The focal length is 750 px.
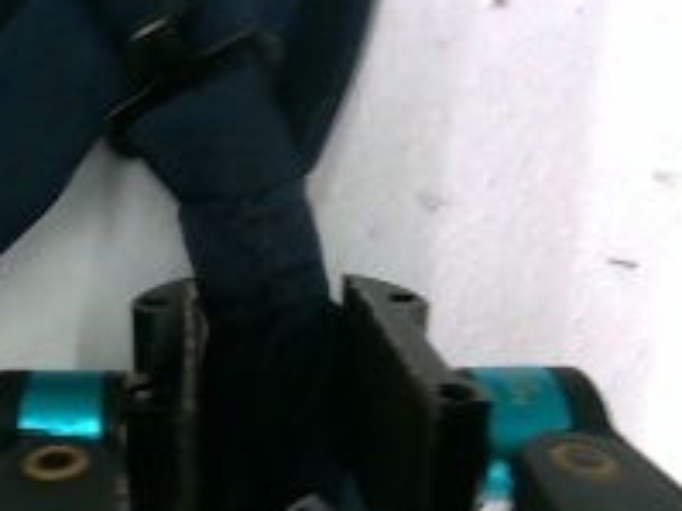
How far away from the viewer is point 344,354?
94 mm

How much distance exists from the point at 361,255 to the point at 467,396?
4.7 cm

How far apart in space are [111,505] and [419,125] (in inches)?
3.12

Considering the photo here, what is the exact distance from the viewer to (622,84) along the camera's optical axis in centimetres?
12.9

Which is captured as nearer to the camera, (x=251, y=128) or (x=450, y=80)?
(x=251, y=128)

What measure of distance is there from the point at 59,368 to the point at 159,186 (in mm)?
31

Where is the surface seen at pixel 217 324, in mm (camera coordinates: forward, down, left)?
(91, 8, 15)

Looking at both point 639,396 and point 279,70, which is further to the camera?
point 639,396

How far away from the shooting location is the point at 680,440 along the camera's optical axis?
13.1 cm

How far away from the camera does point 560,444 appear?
0.073 meters

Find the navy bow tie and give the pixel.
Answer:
[224, 111]

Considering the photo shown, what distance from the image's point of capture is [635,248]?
12.9 cm

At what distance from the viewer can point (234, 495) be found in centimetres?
8.9

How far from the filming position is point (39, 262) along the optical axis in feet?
0.338

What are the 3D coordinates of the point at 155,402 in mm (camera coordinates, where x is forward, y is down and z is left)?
(69, 14, 18)

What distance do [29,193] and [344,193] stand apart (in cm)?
4.8

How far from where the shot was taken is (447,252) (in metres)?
0.120

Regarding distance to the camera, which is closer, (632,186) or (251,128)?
(251,128)
